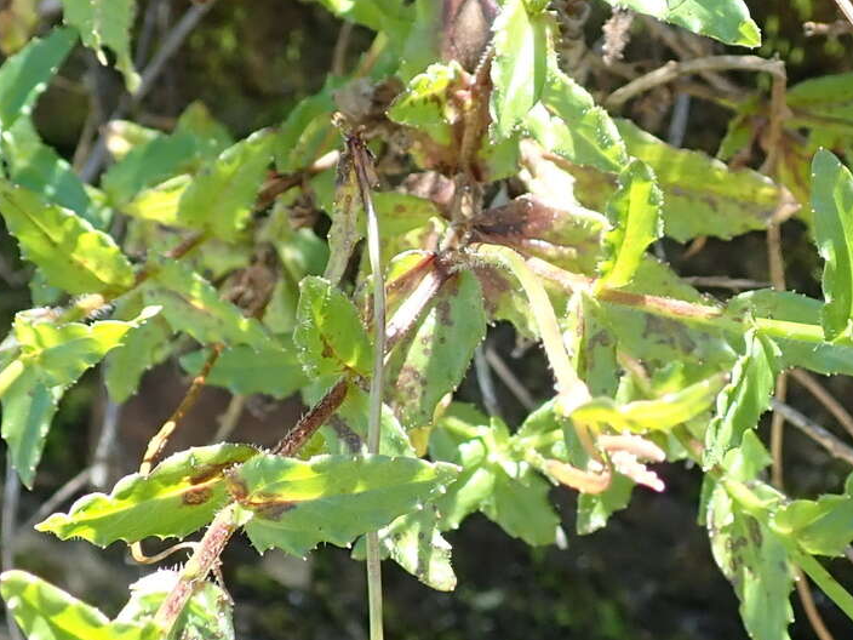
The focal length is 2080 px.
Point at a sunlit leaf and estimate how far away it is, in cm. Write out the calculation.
Pixel: (155, 498)
Edge pixels: (39, 530), (257, 451)
Size in the image = sqrt((257 - 39)^2 + (530 - 451)^2) = 232 px
Physical size: about 2.4 cm
Distance = focal length * physical size / size in the image = 2080 * 2.4 / 232 = 21.5 cm
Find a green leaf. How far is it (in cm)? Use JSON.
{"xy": [751, 555], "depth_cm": 24.2}
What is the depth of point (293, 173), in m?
0.27
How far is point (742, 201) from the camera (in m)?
0.26
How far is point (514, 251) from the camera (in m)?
0.24
